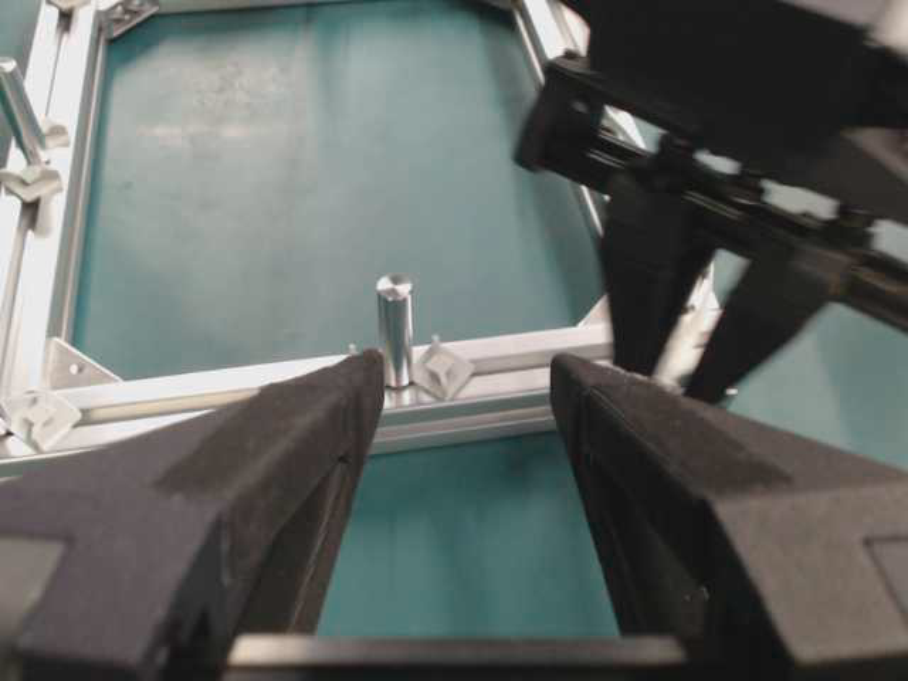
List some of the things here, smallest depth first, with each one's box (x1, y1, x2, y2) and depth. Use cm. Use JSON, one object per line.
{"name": "silver metal cylinder", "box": [376, 274, 413, 389], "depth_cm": 30.7}
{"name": "metal corner bracket", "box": [43, 338, 122, 390], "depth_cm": 35.3}
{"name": "aluminum frame", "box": [0, 0, 719, 477], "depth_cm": 39.6}

